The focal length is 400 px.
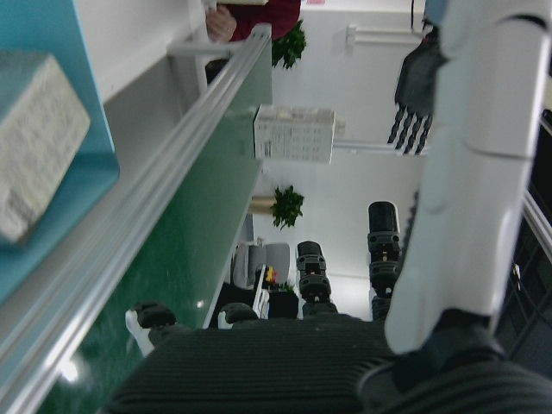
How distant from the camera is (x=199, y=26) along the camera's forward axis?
1.018 metres

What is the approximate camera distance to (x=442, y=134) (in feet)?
0.373

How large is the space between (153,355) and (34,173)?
31.8 cm

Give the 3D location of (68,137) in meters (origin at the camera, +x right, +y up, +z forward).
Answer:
(-0.207, 0.072, 0.397)

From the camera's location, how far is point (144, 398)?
10.1 centimetres

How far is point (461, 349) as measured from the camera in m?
0.095

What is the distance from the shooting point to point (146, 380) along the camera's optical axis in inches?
3.74

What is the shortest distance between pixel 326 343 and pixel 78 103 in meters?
0.398

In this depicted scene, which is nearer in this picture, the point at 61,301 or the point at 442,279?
the point at 442,279

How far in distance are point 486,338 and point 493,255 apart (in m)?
0.022

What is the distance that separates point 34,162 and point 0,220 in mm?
60

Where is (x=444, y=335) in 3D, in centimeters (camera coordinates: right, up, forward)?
(4.2, -3.2, 10.1)

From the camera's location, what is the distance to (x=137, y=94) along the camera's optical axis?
2.364 ft

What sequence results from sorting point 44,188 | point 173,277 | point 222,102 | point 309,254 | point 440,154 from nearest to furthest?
point 440,154
point 309,254
point 44,188
point 173,277
point 222,102

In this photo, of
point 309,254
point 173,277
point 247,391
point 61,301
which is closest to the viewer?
point 247,391

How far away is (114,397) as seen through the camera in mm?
97

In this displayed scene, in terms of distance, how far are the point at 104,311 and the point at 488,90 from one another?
0.978 feet

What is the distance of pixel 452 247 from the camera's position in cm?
10.7

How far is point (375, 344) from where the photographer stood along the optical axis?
0.350 feet

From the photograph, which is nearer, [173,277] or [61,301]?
[61,301]

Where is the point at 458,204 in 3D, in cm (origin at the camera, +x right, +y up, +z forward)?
(4.8, 0.1, 10.7)

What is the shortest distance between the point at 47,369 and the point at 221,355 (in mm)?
206
